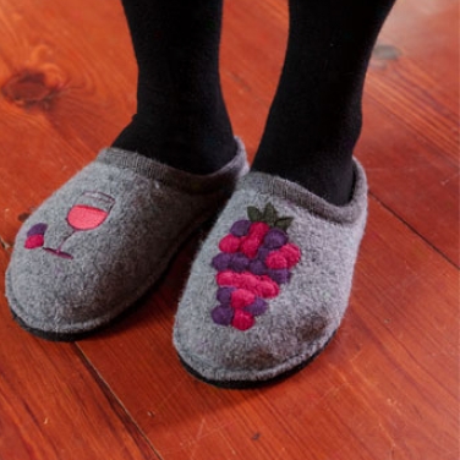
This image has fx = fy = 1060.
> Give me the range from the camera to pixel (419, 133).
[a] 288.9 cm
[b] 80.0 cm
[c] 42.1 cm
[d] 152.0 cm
[b] 80.0 cm
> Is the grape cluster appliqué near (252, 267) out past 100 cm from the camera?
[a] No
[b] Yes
[a] No
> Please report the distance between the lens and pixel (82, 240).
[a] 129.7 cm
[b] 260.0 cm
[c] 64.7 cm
[c] 64.7 cm
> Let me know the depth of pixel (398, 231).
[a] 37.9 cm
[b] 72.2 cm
[b] 72.2 cm
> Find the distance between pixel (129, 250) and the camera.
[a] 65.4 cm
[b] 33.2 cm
[a] 65.4 cm
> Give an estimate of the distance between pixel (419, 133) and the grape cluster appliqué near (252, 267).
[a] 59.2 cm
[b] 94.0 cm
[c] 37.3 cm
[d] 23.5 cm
[d] 23.5 cm
